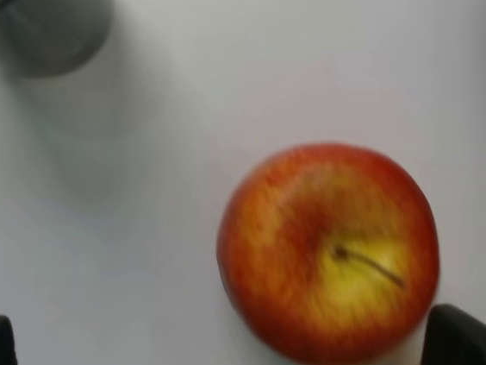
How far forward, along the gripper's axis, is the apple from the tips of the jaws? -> Looking down the gripper's axis, the fingertips are behind the apple by 2 inches.
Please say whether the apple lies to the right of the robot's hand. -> yes
